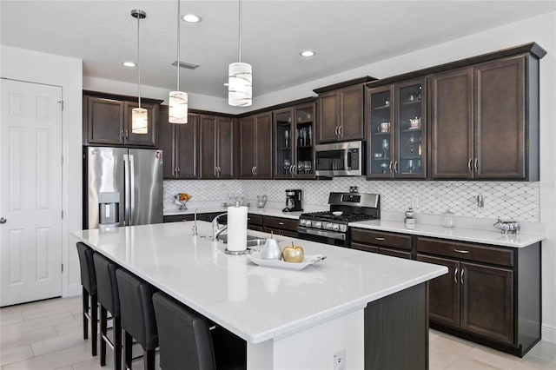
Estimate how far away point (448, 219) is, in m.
3.68
